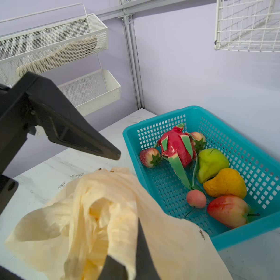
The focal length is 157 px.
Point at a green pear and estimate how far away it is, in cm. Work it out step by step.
Location: (211, 163)
Opposite edges: (198, 169), (222, 153)
Apparent size = √((222 − 198)² + (169 − 153)²) = 29 px
Actual size ≈ 6.8 cm
Depth = focal length × actual size / apparent size = 157 × 6.8 / 29 = 36.8 cm
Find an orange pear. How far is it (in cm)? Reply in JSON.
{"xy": [225, 182], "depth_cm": 34.3}
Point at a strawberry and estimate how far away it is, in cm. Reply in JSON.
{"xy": [149, 158], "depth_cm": 45.8}
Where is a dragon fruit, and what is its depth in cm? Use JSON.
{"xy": [176, 147], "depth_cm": 42.0}
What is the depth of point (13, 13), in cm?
46.2
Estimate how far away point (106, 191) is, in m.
0.08
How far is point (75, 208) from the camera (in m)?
0.09
